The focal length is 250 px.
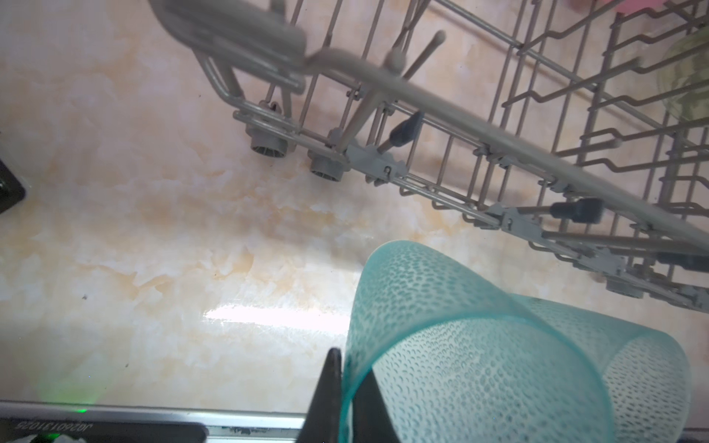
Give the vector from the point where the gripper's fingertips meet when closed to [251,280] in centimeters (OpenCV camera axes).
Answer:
(-7.7, -0.5, 11.2)

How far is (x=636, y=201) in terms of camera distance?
7.7 cm

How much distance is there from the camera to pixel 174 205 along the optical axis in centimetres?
19.3

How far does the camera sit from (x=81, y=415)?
0.18 m

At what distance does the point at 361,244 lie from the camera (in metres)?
0.23

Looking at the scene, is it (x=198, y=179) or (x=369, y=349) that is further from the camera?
(x=198, y=179)

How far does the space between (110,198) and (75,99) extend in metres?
0.07

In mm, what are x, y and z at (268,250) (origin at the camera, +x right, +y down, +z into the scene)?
(-65, 22, 208)

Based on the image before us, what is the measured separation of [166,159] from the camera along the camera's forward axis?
0.19 meters

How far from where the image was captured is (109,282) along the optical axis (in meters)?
0.19

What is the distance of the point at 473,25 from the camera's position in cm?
23.3

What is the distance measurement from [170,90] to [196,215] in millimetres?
92

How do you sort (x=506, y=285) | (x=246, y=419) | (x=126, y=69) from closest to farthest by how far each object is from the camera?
(x=126, y=69)
(x=246, y=419)
(x=506, y=285)

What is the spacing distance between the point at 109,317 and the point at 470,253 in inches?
12.26

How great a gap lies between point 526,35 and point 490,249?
7.85 inches

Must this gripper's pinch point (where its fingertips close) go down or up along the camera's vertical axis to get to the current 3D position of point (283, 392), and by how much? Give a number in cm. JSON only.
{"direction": "down", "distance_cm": 8.8}

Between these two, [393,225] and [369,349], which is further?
[393,225]

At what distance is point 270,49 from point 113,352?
242mm

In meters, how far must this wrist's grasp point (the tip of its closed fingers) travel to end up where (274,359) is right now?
0.14

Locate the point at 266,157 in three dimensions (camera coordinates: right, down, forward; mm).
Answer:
(-65, -50, 206)

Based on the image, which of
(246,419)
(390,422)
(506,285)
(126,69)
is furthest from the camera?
(506,285)

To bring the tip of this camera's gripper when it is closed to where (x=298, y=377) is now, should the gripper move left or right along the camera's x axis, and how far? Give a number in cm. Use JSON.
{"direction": "left", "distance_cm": 4.0}

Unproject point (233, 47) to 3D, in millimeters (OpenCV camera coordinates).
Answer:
(-30, -44, 67)

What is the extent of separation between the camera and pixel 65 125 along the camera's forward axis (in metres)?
0.18

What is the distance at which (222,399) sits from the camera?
0.672ft

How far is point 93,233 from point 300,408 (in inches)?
8.28
